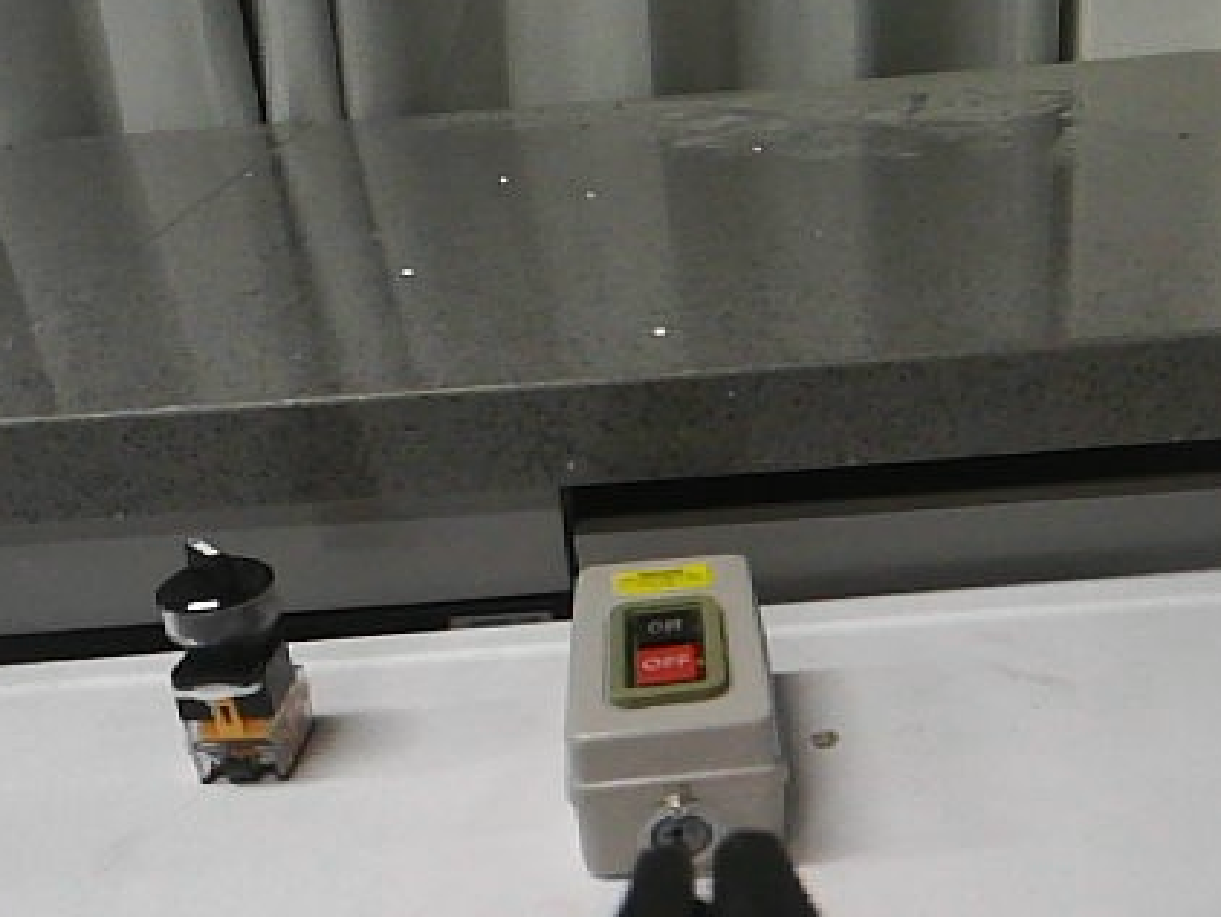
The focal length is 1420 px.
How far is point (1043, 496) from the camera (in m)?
0.524
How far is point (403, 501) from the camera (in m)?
0.517
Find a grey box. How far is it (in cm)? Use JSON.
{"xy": [675, 707], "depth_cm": 38.3}
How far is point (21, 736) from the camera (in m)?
0.487
